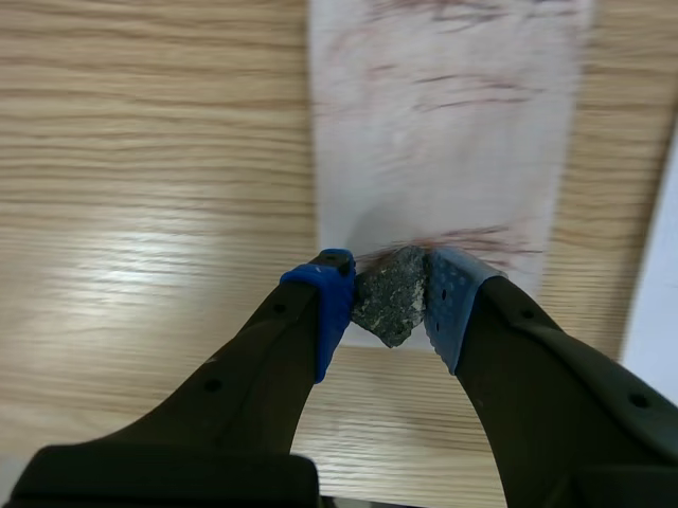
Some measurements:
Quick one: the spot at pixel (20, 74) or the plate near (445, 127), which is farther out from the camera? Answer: spot at pixel (20, 74)
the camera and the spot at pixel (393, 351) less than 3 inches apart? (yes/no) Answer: no
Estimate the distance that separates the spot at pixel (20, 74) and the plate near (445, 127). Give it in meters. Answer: 0.122
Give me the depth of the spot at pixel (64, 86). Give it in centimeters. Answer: 12.0
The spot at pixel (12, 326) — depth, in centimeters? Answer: 16.1
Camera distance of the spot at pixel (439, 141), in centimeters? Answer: 10.1
